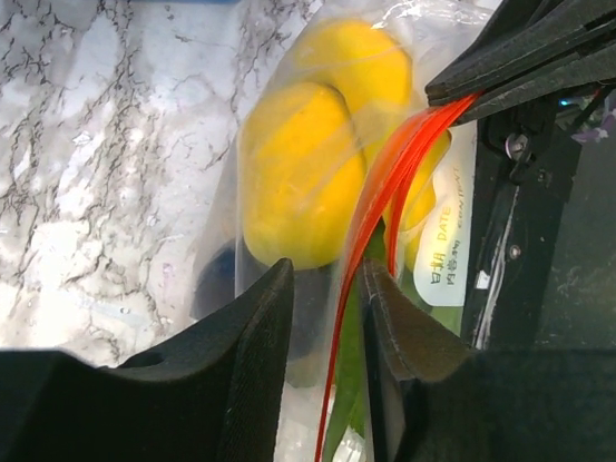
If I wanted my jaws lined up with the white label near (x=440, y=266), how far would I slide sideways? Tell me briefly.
Roughly 4.4 centimetres to the right for the white label near (x=440, y=266).
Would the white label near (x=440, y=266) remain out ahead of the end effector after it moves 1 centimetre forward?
yes
